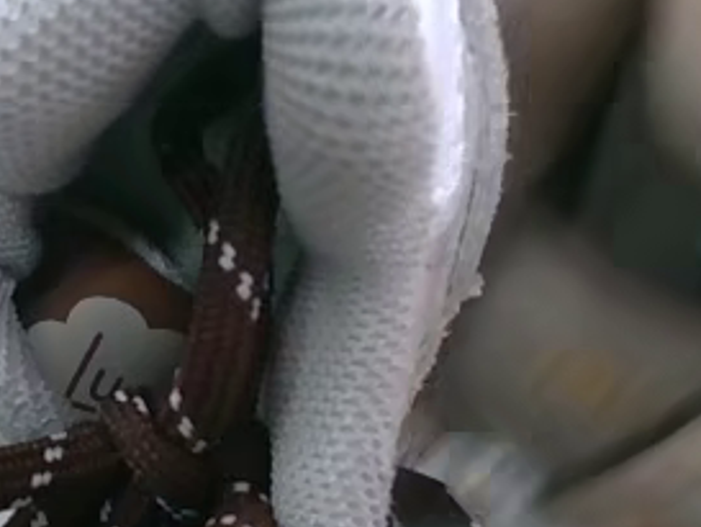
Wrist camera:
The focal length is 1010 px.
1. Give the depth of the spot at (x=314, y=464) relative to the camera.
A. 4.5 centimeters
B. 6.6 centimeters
B.
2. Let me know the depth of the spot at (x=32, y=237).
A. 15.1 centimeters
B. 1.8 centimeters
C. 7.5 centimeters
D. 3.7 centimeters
C.
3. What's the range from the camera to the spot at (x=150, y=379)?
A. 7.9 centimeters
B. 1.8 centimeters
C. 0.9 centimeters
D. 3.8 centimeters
A.
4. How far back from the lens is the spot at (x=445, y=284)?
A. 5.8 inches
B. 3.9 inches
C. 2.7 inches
C.
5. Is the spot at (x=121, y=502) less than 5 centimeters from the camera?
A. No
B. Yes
A.
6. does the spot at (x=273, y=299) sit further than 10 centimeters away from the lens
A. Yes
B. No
B.
